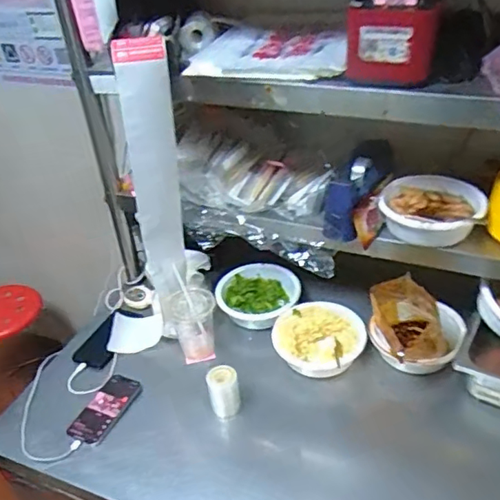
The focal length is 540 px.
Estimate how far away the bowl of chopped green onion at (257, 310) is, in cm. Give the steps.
Edge pixels: (213, 294), (301, 294)
Actual size ≈ 18.8 cm
Size in the image = 301 - 213 = 88 px
Distance from the camera = focal length · actual size / size in the image = 540 · 18.8 / 88 = 115.4 cm
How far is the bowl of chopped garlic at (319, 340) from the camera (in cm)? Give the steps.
Edge pixels: (271, 340), (367, 340)
Actual size ≈ 18.6 cm
Size in the image = 367 - 271 = 96 px
Distance from the camera = focal length · actual size / size in the image = 540 · 18.6 / 96 = 104.6 cm
